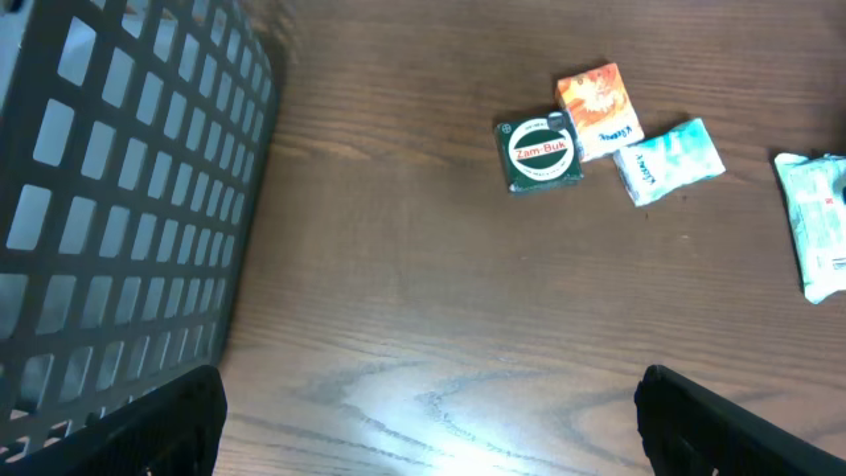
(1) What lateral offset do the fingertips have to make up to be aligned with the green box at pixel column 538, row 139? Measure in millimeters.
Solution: right by 97
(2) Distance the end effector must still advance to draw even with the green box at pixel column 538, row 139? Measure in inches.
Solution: 11.9
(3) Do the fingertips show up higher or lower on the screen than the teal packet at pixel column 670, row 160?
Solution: lower
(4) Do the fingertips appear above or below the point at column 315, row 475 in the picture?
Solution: above
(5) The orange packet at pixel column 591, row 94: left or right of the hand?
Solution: right
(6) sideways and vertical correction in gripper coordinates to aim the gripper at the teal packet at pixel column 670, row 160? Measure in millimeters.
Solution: right by 203, then down by 25
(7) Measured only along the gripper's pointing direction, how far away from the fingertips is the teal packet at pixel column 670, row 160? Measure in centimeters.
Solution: 27.7
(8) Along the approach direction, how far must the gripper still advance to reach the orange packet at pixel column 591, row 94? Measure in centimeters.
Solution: 31.9
